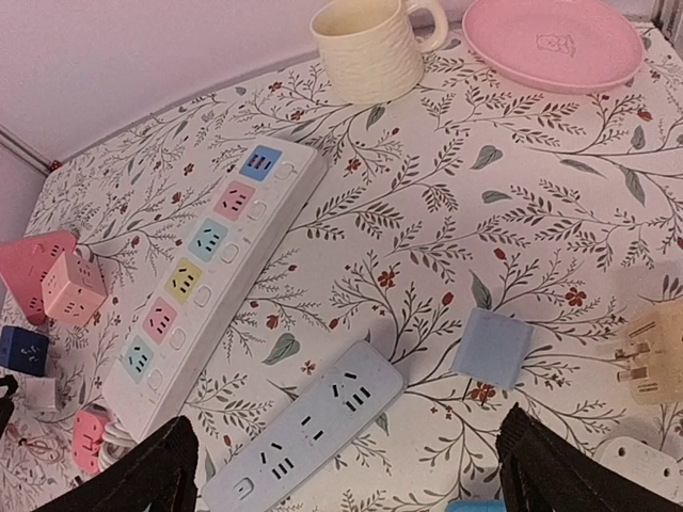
### Does the surface at [226, 307] appear closer to the camera than the surface at [650, 288] in this picture?
no

### What's the range from the camera to the surface at [416, 376] (cm)? Number only.
23.1

### Please give distance of the surface at [226, 307] from the surface at [451, 81]. (Unit: cm) Number only.
29.8

### What depth does the camera see the surface at [188, 315] at (cm)? Number only.
27.6

### Estimate depth: the surface at [107, 288]. (Unit: cm) Number only.
37.4

### What's the spatial distance between the surface at [416, 376] and the surface at [107, 288] (cm)? Number only.
36.5

